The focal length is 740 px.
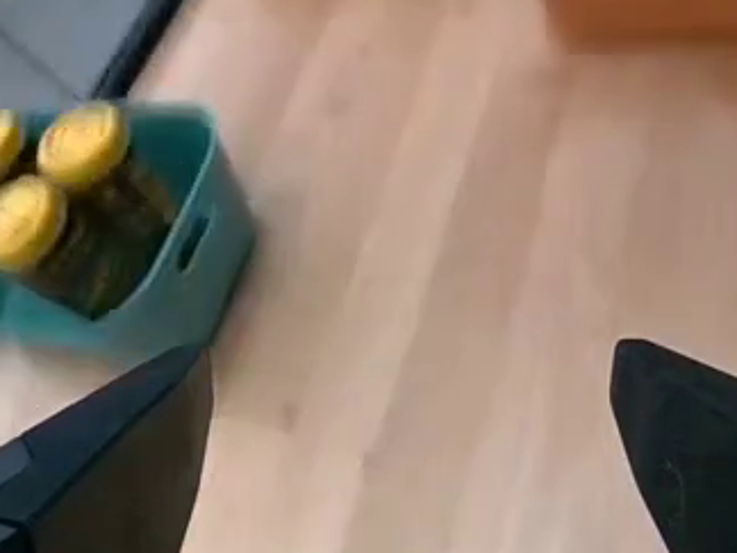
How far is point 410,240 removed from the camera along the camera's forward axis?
1.350 ft

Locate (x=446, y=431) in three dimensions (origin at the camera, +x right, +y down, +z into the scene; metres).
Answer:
(0.036, 0.072, 0.349)

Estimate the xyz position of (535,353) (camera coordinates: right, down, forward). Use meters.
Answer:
(0.078, 0.036, 0.353)

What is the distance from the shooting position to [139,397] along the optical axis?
0.273 ft

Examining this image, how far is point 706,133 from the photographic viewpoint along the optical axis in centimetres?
38.4

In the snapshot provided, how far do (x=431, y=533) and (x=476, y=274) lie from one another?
13.1cm

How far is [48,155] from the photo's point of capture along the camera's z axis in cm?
37.8

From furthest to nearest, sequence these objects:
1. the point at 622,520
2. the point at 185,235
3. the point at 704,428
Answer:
1. the point at 185,235
2. the point at 622,520
3. the point at 704,428

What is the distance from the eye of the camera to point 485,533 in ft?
1.05

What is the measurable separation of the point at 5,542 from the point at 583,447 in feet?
0.98

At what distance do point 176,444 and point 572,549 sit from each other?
0.26 metres

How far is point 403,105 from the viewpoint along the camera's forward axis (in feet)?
1.53

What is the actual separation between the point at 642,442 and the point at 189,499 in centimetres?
6.0

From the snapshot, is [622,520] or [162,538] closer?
[162,538]

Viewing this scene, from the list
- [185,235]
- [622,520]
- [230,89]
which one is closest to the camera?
[622,520]

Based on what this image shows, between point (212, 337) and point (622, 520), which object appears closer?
point (622, 520)

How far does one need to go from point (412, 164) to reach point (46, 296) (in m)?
0.22

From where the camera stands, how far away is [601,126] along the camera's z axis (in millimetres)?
407

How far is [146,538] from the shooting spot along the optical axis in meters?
0.08

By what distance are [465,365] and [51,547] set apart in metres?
0.31

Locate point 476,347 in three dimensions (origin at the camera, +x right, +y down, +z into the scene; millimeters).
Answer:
(52, 34, 365)

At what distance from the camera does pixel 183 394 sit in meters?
0.09

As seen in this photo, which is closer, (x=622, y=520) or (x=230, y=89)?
(x=622, y=520)
